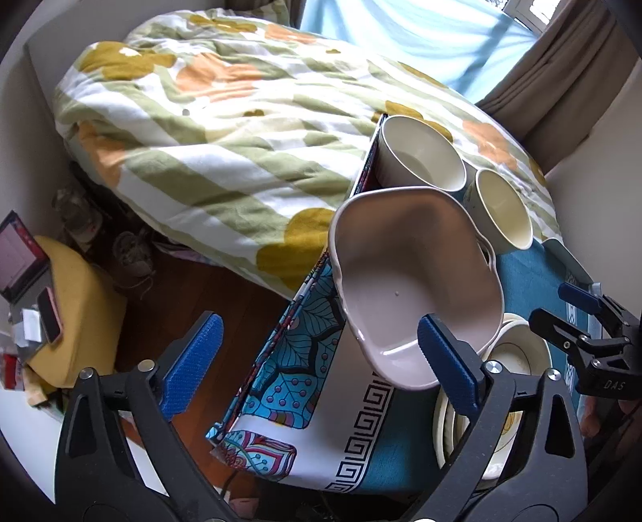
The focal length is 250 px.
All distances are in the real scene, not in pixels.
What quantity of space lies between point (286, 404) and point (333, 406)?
0.037 metres

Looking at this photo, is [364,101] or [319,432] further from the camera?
[364,101]

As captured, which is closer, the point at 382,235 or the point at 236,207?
the point at 382,235

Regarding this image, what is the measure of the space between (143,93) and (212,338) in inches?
23.80

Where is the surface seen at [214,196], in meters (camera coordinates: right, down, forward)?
(-0.201, -0.092, 0.429)

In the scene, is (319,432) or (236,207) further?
(236,207)

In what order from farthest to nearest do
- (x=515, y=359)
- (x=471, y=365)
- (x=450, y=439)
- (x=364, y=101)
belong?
(x=364, y=101) > (x=515, y=359) > (x=450, y=439) > (x=471, y=365)

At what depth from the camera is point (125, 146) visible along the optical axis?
1.237 ft

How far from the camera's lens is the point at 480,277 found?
0.628ft

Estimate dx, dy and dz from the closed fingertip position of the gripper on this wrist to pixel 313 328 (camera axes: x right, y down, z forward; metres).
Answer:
(-0.006, 0.031, 0.060)

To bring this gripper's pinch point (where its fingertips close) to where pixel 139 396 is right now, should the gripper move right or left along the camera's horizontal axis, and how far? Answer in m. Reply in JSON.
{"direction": "left", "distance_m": 0.053}

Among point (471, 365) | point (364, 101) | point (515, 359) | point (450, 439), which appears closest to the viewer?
point (471, 365)

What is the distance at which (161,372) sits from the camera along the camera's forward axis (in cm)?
6.0

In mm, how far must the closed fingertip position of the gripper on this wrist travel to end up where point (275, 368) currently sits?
79

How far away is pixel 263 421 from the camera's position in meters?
0.149

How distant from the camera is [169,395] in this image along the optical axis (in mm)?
55

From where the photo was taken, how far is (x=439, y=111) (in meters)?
0.742

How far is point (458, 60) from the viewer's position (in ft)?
2.968

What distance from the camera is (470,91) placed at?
3.349ft

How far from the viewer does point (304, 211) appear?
0.461 meters

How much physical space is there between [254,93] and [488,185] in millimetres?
604

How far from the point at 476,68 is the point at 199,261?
1.678 m

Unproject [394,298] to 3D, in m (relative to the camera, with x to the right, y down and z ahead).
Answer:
(0.066, 0.048, 0.215)

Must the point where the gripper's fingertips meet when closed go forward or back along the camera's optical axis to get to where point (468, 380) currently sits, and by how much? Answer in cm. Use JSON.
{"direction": "back", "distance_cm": 6.9}

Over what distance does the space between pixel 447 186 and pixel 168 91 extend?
64.7 cm

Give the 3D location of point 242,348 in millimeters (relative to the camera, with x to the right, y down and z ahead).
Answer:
(-271, 353, 769)

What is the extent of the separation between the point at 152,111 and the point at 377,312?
22.04 inches
